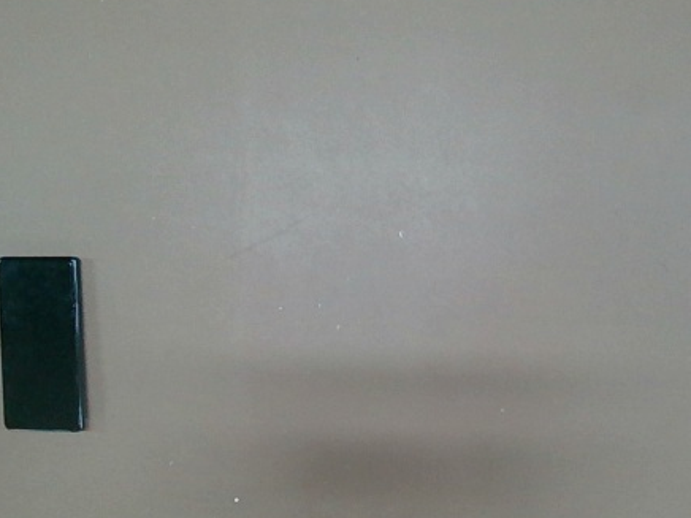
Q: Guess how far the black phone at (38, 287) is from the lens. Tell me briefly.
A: The estimated depth of the black phone at (38, 287) from the camera is 536 millimeters.
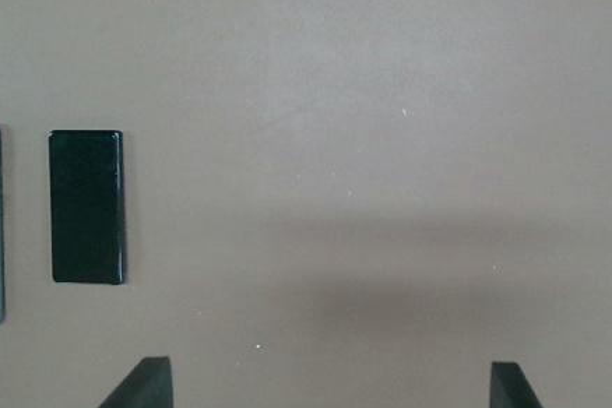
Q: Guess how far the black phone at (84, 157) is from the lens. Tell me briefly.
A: The estimated depth of the black phone at (84, 157) from the camera is 536 millimeters.
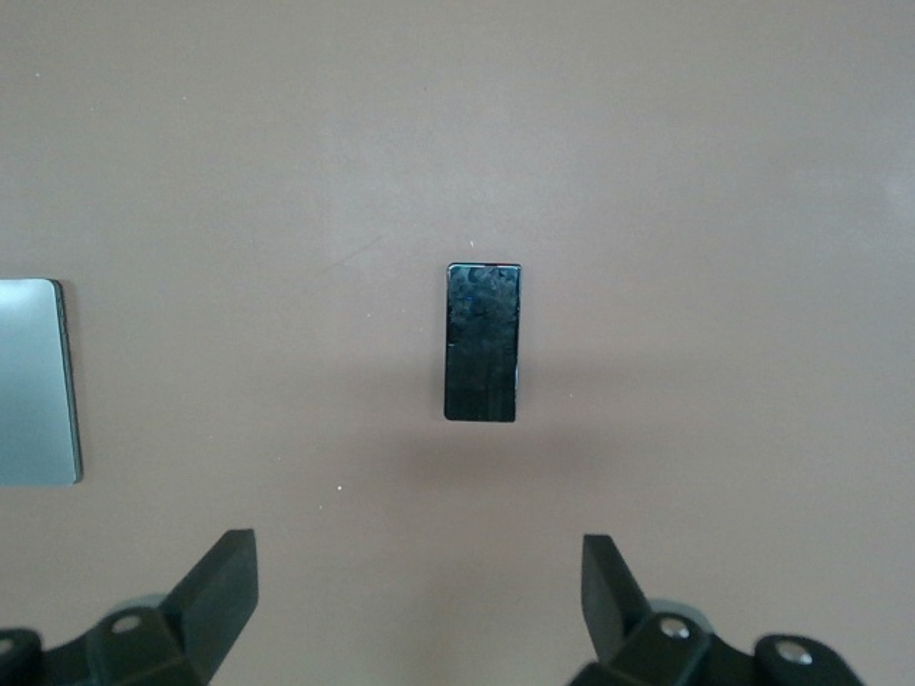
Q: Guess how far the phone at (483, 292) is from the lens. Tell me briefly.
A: The estimated depth of the phone at (483, 292) from the camera is 537 millimeters.
